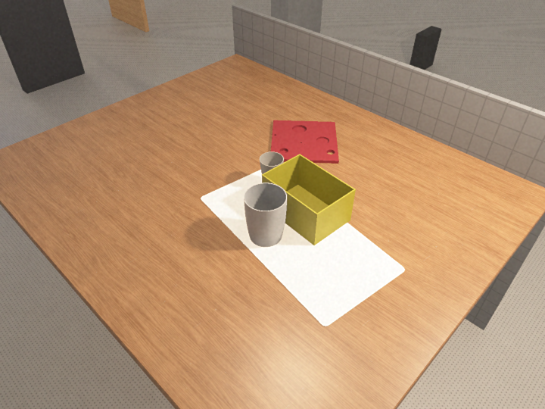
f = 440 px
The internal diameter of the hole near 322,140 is 1.5 inches.
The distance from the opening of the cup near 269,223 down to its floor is 4.5 inches.
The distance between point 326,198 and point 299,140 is 11.0 inches.
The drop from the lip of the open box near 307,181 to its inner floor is 3.8 inches.
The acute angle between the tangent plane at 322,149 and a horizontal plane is 1°.
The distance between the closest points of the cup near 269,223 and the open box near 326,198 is 0.6 inches.
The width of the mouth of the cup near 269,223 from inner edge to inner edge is 3.6 inches.
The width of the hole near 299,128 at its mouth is 1.8 inches.
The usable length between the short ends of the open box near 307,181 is 7.0 inches.
